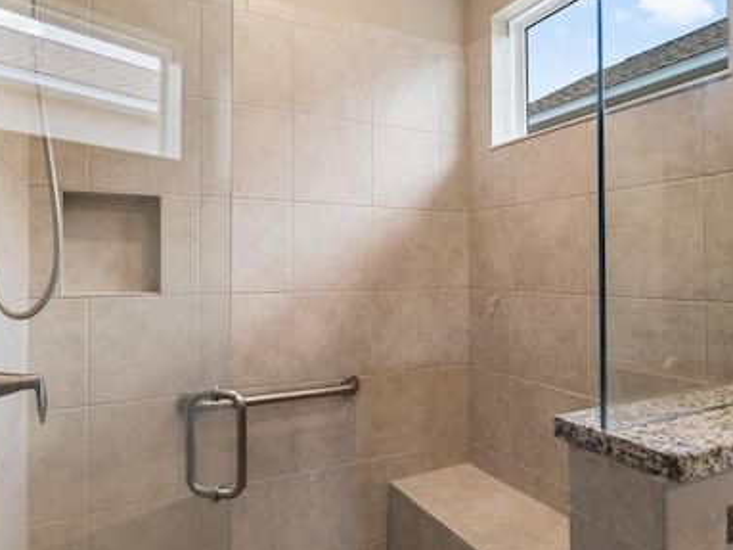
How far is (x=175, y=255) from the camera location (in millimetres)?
1316

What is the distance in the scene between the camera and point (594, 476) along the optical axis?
2.23 feet

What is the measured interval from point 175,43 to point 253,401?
117 centimetres

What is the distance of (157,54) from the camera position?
1212 mm

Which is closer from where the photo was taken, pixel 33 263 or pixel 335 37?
pixel 33 263

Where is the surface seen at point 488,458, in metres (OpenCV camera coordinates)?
(0.52, 0.80, 1.98)

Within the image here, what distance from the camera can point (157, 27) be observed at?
1199mm

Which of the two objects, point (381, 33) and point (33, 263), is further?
point (381, 33)

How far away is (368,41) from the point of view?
186 cm

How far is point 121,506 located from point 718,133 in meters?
1.76

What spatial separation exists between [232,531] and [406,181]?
5.02 feet

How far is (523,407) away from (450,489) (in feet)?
1.48

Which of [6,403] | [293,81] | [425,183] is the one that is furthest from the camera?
[425,183]

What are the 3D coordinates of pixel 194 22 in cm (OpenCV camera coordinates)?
(-52, -75, 130)

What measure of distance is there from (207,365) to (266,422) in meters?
0.39

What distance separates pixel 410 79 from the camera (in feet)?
6.45

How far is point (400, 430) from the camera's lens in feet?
6.31

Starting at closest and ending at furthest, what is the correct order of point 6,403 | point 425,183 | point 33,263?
point 6,403 → point 33,263 → point 425,183

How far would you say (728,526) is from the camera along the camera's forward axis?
2.18 feet

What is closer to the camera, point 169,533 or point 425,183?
point 169,533

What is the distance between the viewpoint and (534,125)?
1962mm

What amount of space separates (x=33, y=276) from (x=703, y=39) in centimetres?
171

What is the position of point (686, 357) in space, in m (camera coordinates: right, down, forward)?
(0.61, 0.16, 0.90)
